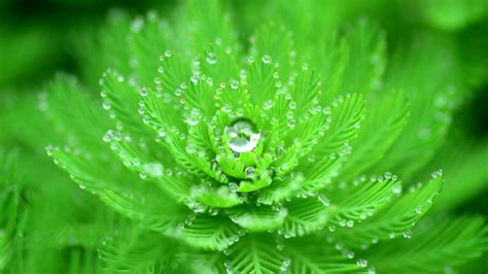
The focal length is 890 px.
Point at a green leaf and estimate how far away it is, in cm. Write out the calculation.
Position in the image: (393, 216)
Endpoints: (346, 245), (442, 183)
Size in the image = sqrt((442 - 346)^2 + (245 - 183)^2) = 114 px
Actual size ≈ 1.6 cm
Distance from the camera = focal length * actual size / size in the image = 890 * 1.6 / 114 = 12.5 cm
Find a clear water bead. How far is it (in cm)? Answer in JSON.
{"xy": [242, 136], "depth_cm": 12.1}
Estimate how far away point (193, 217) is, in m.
0.122
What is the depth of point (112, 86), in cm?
13.1
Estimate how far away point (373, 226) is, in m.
0.128
